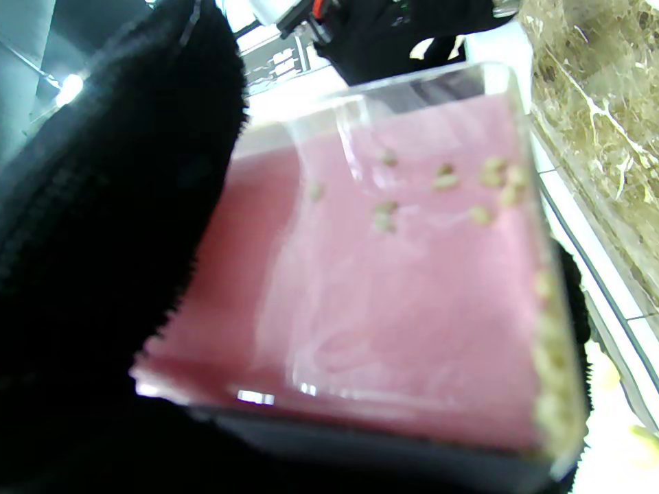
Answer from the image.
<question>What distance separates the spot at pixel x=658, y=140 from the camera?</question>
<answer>31.6 cm.</answer>
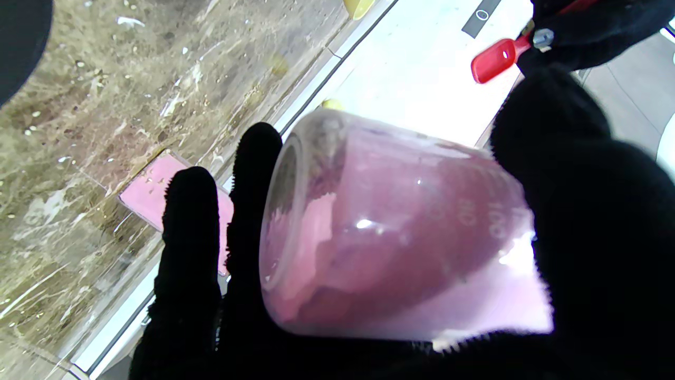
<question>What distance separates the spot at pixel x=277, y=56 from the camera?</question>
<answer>32.9 cm.</answer>
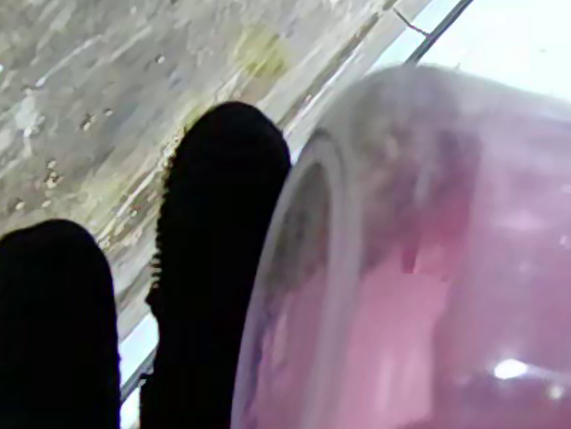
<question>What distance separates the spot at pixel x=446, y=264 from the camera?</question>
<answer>7.0 cm.</answer>
